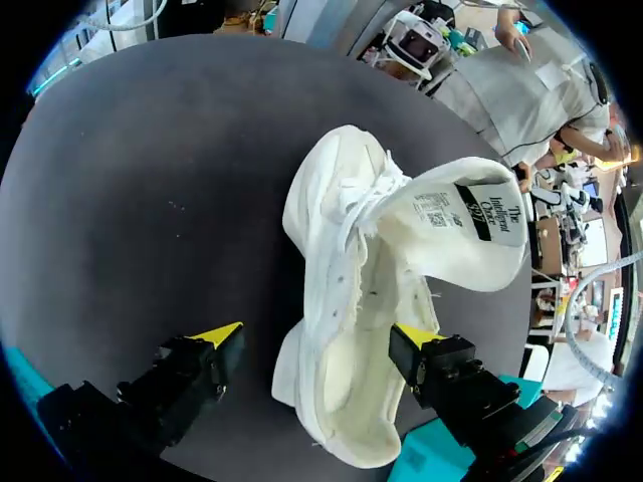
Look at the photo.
Which is further off, the surface at (x=409, y=403) or the surface at (x=259, y=278)?
(A) the surface at (x=409, y=403) (B) the surface at (x=259, y=278)
Answer: (A)
If I drew a straight line from the surface at (x=459, y=97) to the surface at (x=424, y=335), how long would it be?
(A) 360.0 centimeters (B) 228.2 centimeters
Answer: (B)
Is it the surface at (x=424, y=335) or the surface at (x=263, y=303) that's farther from the camera?
(A) the surface at (x=263, y=303) (B) the surface at (x=424, y=335)
Answer: (A)
Between the surface at (x=270, y=397) and the surface at (x=459, y=97), which is at greater depth?
(A) the surface at (x=459, y=97) (B) the surface at (x=270, y=397)
Answer: (A)
Where along the depth axis is the surface at (x=278, y=402), counting from the camera?
(A) 17.1 centimeters (B) 63.8 centimeters (C) 33.0 centimeters
Answer: (A)
